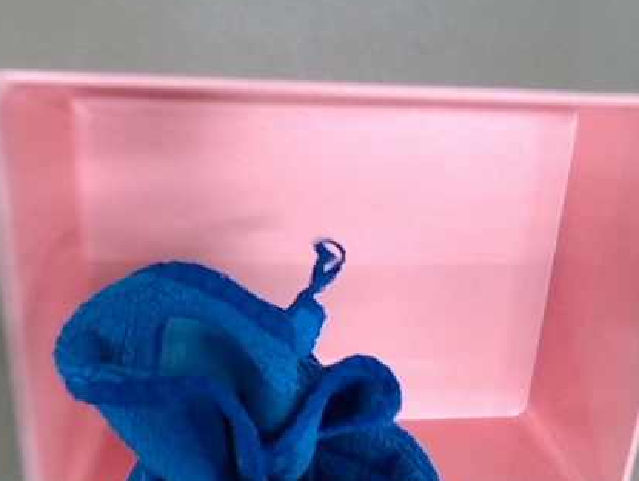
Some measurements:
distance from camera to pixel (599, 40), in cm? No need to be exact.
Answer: 35 centimetres.
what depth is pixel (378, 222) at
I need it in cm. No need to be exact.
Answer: 37 centimetres.
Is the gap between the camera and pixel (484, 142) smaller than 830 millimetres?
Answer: Yes.
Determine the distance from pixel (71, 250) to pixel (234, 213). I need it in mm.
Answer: 95 millimetres.
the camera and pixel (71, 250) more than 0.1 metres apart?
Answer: Yes.
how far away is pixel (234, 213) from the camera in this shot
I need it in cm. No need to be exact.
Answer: 35 centimetres.
